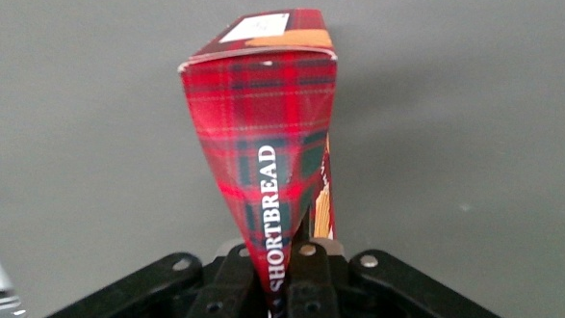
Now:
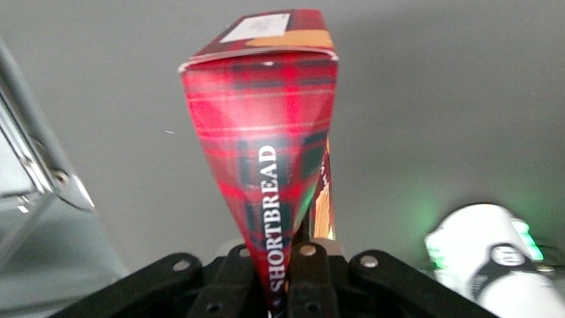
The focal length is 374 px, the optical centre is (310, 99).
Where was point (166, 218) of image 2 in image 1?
out of view
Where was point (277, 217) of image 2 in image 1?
moved
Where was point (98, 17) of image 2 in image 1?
[90, 48]
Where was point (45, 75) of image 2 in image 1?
out of view
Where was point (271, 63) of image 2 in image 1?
moved
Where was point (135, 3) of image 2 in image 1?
[160, 17]
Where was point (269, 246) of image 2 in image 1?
moved
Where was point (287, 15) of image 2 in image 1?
moved
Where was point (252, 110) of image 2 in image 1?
moved
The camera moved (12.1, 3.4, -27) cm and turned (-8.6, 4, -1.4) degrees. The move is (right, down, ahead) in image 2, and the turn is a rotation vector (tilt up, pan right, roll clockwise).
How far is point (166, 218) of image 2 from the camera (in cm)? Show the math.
Match in image 1: out of view, so can't triangulate
Depth ~ 67.5 cm
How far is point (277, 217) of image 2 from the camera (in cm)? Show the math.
Match in image 1: it moved, so can't triangulate
Depth ~ 11.0 cm
